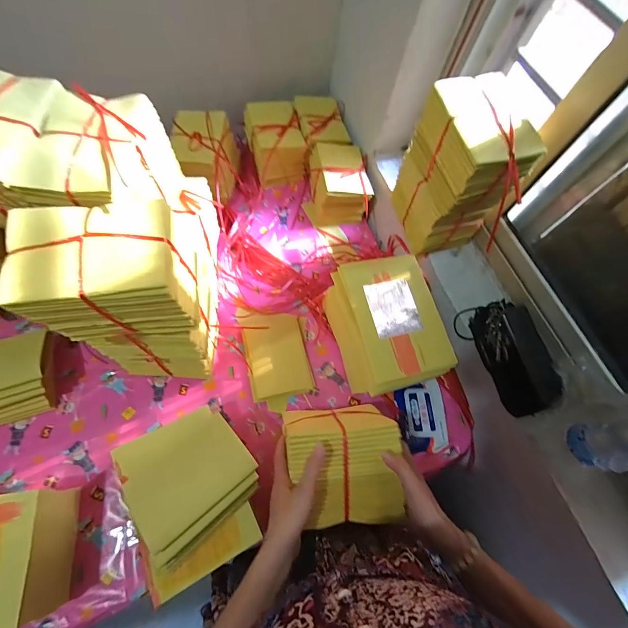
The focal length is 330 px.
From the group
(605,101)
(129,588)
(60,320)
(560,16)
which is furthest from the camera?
(560,16)

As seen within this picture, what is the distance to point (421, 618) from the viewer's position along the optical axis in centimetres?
23.5

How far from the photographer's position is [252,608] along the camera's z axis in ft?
1.127

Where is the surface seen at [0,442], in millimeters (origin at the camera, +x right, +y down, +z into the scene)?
(-562, 231, 590)

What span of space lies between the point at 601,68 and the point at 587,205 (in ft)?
1.154

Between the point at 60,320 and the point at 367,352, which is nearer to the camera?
the point at 60,320

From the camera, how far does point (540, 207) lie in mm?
608

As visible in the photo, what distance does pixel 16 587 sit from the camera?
42.7 centimetres

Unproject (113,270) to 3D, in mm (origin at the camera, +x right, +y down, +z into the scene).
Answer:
(-209, -46, 344)

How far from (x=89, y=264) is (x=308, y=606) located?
1.269ft

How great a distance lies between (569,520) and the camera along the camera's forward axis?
53.4 cm

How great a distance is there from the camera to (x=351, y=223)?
2.910ft

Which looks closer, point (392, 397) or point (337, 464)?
point (337, 464)

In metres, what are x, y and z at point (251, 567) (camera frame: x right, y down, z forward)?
(-0.070, 0.283, 0.367)

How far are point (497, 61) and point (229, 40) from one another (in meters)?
0.587

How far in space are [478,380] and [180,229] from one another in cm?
60.9

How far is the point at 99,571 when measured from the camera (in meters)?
0.543

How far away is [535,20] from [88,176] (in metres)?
0.866

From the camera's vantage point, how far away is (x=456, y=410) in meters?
0.699

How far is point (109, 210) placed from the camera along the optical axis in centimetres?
37.6

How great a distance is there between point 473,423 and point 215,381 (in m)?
0.548

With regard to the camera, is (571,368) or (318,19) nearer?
(571,368)

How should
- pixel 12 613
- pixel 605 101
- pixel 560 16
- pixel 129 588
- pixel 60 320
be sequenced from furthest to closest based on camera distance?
pixel 560 16
pixel 129 588
pixel 605 101
pixel 12 613
pixel 60 320
